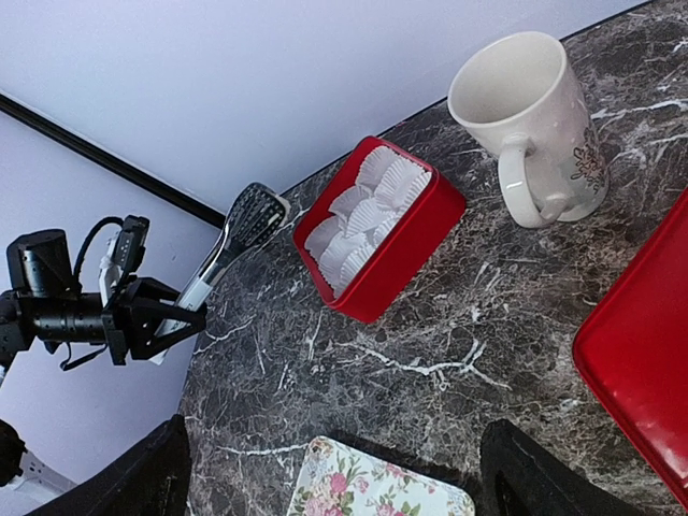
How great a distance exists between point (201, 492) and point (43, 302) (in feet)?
1.43

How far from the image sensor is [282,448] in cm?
42.9

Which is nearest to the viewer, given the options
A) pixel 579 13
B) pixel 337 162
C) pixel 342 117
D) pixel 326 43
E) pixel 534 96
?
pixel 534 96

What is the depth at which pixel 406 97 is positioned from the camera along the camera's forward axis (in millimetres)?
536

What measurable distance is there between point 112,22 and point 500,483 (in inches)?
28.95

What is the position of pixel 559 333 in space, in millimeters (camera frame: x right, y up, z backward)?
(172, -57, -242)

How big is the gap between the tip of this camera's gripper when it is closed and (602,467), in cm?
21.2

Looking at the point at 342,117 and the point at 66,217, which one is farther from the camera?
the point at 66,217

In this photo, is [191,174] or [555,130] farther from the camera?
[191,174]

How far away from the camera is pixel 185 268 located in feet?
2.96

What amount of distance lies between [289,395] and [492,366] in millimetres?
285

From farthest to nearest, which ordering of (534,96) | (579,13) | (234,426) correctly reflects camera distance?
(234,426) > (579,13) > (534,96)

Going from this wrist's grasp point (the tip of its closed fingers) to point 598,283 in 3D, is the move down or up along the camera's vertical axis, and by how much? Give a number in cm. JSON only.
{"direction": "up", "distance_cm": 3.3}

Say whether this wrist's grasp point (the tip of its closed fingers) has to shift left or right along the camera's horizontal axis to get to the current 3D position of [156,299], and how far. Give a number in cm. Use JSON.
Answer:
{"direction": "left", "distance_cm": 19.2}

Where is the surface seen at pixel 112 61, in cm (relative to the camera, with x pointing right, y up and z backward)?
(-42.1, 37.3, -54.3)

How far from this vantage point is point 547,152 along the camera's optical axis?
20.1 centimetres

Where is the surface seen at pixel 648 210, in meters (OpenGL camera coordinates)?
(0.246, 0.038, -0.213)

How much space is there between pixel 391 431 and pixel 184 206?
0.81 metres

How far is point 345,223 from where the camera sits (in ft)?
1.62

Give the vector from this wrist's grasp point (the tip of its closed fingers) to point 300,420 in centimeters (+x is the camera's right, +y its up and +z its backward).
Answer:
(-4.2, -14.9, -33.3)

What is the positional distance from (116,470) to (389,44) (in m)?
0.54

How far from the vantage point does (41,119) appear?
0.69 meters

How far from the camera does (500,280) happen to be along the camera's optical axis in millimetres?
306

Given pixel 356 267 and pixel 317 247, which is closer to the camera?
pixel 356 267

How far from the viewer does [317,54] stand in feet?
1.62

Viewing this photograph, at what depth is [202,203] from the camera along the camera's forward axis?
951mm

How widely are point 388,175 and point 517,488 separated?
1.388ft
